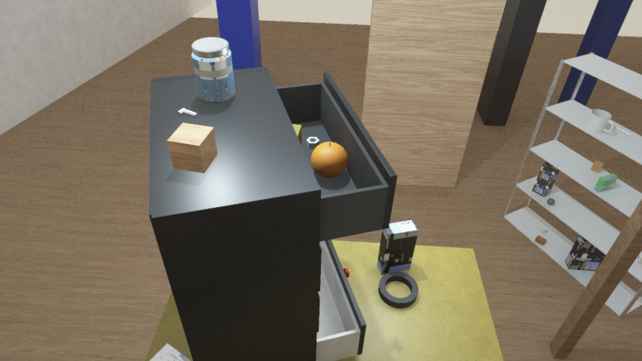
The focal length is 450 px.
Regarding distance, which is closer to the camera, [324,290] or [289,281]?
[289,281]

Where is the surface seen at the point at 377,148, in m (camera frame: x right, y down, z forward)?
(0.103, -0.058, 0.822)

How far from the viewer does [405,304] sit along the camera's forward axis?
1.233m

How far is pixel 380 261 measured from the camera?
1317 mm

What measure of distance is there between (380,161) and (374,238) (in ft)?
6.227

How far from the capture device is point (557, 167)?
2.353 m

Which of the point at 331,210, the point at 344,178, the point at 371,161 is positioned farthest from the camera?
the point at 344,178

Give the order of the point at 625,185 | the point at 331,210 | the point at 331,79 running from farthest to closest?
the point at 625,185 → the point at 331,79 → the point at 331,210

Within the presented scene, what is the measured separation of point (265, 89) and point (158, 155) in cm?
28.9

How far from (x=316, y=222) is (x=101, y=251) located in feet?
7.158

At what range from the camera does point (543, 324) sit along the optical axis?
221.6 centimetres

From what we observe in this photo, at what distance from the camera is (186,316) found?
80.1 cm

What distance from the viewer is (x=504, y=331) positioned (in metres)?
2.180

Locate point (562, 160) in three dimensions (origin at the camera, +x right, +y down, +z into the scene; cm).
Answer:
(129.6, -10.9, 240.4)

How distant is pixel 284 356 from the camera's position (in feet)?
3.198

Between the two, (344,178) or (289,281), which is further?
(344,178)

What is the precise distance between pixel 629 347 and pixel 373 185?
204.5 centimetres

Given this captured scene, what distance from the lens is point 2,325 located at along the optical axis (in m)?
2.144

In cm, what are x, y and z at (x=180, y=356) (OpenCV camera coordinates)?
(-33.1, 41.6, 106.0)

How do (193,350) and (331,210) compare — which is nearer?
(331,210)

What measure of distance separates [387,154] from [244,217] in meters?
2.261

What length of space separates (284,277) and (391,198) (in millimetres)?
239

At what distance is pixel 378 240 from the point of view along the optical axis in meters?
2.630
